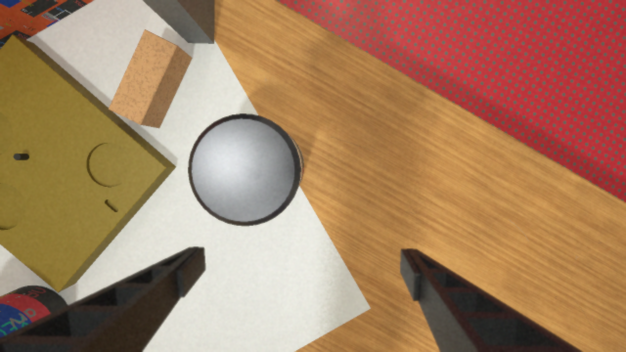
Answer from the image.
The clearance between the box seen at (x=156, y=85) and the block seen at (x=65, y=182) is 0.9cm.
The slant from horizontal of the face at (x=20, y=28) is 90°.
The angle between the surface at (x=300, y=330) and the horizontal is 0°.
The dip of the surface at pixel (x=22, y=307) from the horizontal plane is 90°.
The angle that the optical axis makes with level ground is 87°.
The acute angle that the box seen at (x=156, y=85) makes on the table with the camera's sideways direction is 64°.
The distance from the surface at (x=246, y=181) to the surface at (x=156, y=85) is 13.7cm.
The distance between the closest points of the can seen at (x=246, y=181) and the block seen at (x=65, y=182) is 4.9cm.
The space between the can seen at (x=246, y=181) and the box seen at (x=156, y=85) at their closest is 7.0cm.
